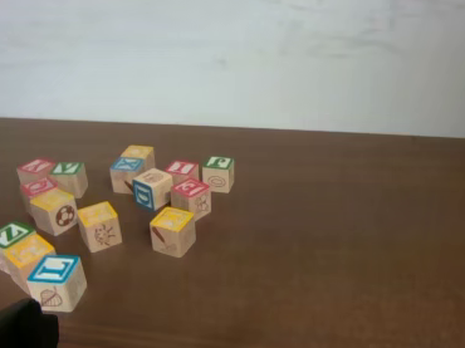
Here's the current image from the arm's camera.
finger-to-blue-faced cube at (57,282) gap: 9.8 inches
